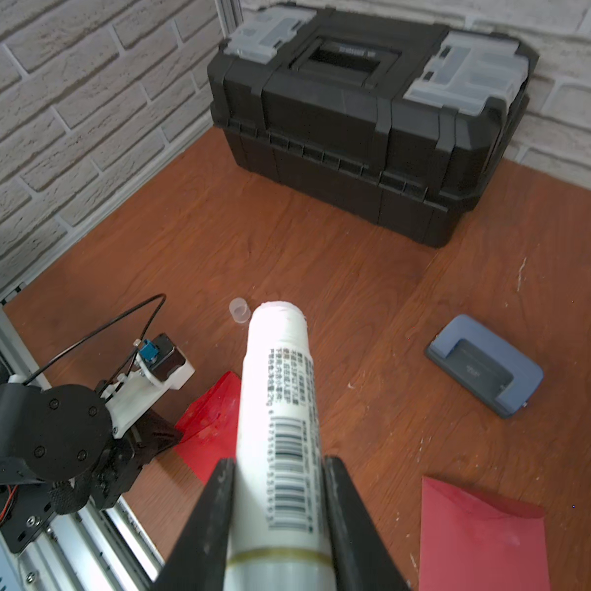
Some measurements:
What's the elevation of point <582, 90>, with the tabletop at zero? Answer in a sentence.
It's 116 mm up.
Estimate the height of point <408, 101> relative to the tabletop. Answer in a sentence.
Its height is 176 mm.
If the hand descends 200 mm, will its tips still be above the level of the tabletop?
Yes
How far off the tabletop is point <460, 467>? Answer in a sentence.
Its height is 0 mm.
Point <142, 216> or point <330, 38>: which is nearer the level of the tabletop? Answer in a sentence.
Point <142, 216> is lower.
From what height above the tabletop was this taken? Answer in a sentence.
It's 418 mm up.
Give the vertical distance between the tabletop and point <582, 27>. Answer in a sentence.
Its height is 176 mm.
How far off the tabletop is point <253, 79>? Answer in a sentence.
It's 164 mm up.
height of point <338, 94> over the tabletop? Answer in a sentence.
Its height is 171 mm.
